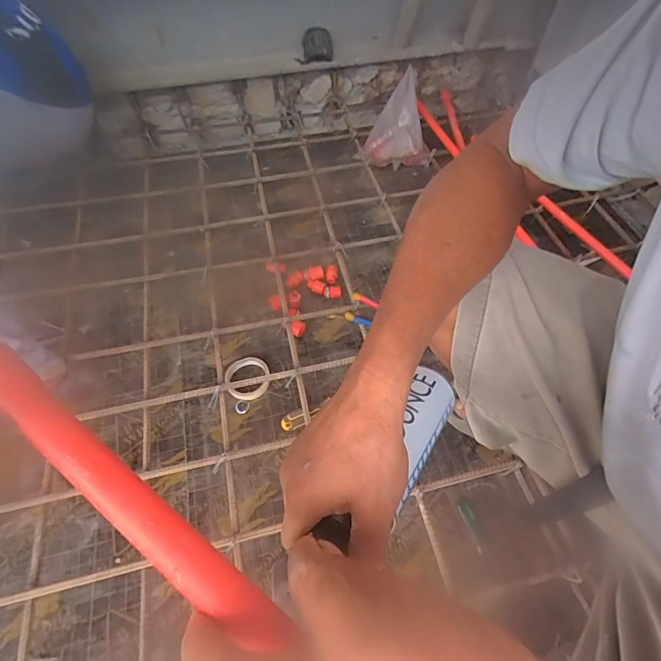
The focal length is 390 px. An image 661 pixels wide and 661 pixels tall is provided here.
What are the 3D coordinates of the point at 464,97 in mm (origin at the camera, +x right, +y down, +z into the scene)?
(510, -885, 1481)

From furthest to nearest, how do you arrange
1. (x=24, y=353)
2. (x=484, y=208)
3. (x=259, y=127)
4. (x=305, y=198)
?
1. (x=259, y=127)
2. (x=305, y=198)
3. (x=24, y=353)
4. (x=484, y=208)

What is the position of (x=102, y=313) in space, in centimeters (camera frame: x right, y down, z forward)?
(-52.9, -4.0, 90.3)

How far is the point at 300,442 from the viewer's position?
0.288 m

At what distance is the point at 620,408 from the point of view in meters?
0.329

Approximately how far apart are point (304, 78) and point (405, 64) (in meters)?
0.355

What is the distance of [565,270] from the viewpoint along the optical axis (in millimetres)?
413

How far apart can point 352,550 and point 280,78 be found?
4.471 ft

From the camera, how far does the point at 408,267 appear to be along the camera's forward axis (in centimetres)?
31.4

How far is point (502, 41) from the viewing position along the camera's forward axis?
1.330 metres

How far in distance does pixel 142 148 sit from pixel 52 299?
0.525m

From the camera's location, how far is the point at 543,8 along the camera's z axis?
4.111ft

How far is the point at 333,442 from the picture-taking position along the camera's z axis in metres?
0.259

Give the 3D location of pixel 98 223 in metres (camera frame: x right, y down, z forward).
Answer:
(-0.607, -0.281, 1.020)

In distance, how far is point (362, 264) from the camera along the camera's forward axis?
101.0cm

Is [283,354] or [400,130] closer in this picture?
[283,354]

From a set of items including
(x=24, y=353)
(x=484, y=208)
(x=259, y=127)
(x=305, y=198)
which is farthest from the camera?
(x=259, y=127)

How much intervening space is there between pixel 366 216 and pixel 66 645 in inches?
43.64

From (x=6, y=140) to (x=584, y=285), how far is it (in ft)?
3.752

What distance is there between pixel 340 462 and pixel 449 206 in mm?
223

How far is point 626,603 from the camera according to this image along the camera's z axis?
345mm

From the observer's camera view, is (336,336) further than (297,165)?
No

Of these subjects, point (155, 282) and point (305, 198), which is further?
point (305, 198)
